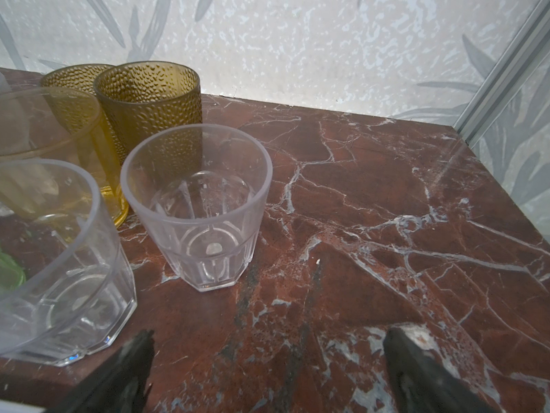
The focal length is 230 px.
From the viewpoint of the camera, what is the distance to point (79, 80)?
0.739ft

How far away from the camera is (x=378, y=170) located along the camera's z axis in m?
0.30

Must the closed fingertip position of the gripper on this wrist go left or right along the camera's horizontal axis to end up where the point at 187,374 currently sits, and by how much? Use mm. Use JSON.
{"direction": "left", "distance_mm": 52}

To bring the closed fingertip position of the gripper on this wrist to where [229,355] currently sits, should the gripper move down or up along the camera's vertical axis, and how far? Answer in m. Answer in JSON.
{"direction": "down", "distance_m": 0.041}

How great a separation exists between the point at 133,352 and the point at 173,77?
21.0 cm

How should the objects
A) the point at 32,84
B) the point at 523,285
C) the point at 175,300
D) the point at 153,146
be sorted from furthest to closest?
the point at 32,84, the point at 523,285, the point at 175,300, the point at 153,146

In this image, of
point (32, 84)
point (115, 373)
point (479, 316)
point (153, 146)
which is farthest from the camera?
point (32, 84)

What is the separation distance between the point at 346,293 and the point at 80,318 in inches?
6.95

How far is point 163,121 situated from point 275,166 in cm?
14.4

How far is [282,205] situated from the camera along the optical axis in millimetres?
245

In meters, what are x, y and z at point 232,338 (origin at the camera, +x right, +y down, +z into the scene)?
(-0.030, 0.085, 0.159)

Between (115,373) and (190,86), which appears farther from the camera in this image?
(190,86)

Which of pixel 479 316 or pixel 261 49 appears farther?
pixel 261 49

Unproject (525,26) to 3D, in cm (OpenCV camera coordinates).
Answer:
(34.7, -23.3, 33.7)

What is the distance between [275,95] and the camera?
42.2cm

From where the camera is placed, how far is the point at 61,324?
0.368 feet

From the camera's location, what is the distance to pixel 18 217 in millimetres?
133

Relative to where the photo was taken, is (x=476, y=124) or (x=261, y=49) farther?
(x=476, y=124)

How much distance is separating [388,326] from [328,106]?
360 mm

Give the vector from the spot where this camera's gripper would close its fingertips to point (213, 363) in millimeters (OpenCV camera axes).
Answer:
(-37, 44, 54)

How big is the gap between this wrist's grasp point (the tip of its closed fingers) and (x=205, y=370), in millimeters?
80

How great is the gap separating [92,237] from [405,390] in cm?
14.5

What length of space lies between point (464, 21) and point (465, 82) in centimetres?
8.6

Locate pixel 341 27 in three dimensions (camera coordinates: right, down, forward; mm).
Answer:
(99, -250, 354)

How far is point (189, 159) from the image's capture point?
0.17 m

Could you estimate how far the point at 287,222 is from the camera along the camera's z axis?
231 mm

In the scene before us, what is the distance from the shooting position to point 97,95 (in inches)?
6.45
